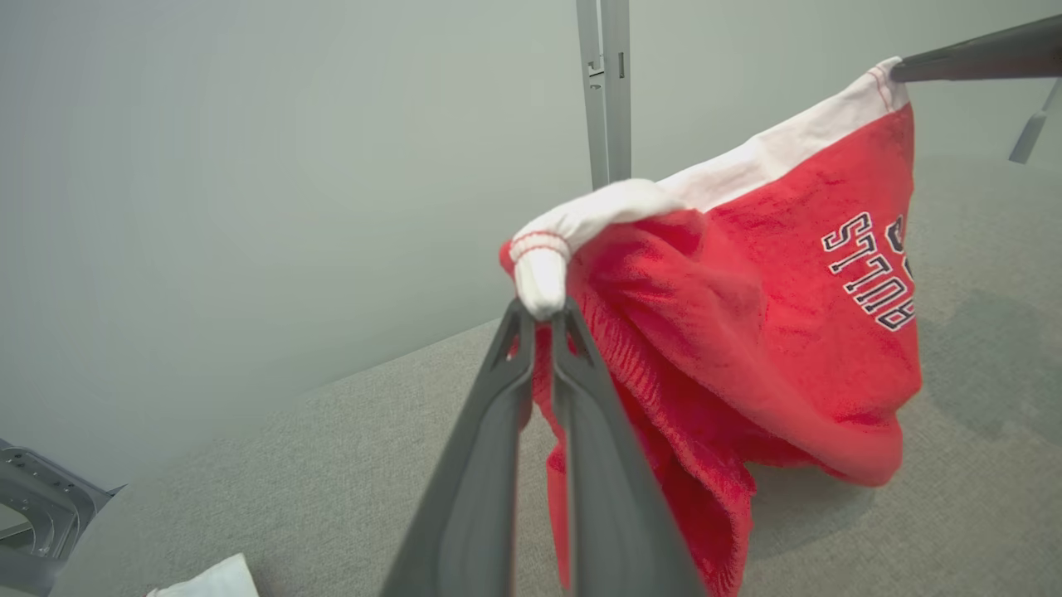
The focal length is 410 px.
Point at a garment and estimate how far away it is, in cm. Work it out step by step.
Pixel: (798, 324)
Endpoints: (700, 164), (896, 467)
Span in the image = √((896 − 700)² + (467 − 164)²) = 361 px
Actual span ≈ 18.2 cm
Distance = focal length × actual span / span in the image = 410 × 18.2 / 361 = 20.7 cm
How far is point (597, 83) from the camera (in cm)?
59.4
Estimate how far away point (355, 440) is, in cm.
31.3
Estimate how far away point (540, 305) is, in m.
0.094
